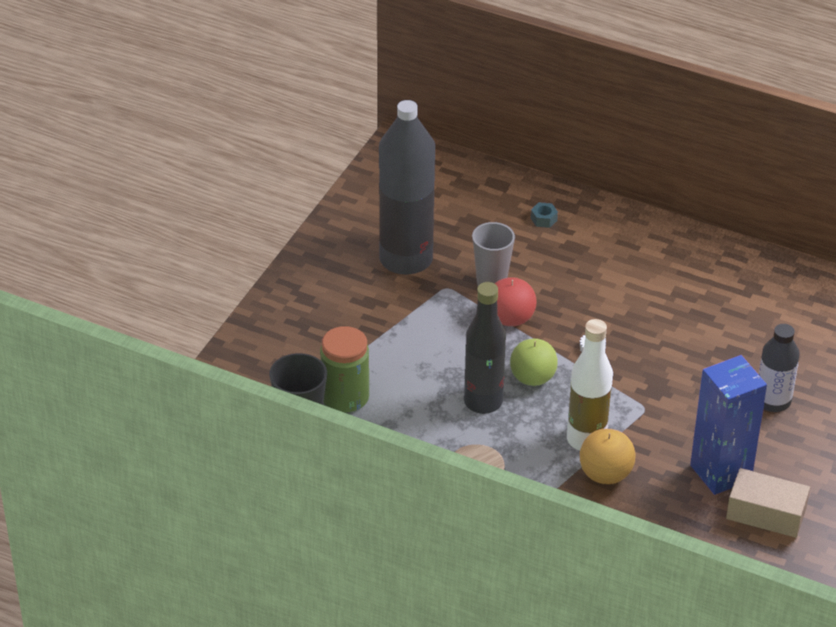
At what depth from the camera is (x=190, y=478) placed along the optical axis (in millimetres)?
2981

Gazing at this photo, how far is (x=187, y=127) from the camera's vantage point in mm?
5550

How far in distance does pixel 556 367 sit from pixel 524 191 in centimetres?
45.9

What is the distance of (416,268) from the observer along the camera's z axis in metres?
3.780

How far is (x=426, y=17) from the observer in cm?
387.5

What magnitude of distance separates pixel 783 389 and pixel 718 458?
20.9cm

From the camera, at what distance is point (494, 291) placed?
341.6 cm

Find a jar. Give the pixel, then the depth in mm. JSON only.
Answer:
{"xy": [345, 369], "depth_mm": 3485}

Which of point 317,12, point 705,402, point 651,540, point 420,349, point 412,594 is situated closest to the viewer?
point 651,540

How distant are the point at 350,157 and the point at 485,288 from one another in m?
2.095

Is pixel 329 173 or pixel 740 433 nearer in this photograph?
pixel 740 433

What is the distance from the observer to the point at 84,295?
201.65 inches

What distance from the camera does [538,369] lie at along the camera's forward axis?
140.05 inches

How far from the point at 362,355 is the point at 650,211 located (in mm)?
670

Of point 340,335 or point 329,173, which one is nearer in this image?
point 340,335

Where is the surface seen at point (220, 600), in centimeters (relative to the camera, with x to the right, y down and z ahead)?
(-26.5, 38.4, 312.6)

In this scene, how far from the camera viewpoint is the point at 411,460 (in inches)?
108.61

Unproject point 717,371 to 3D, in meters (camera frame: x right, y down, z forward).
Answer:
(0.428, 0.082, 3.343)
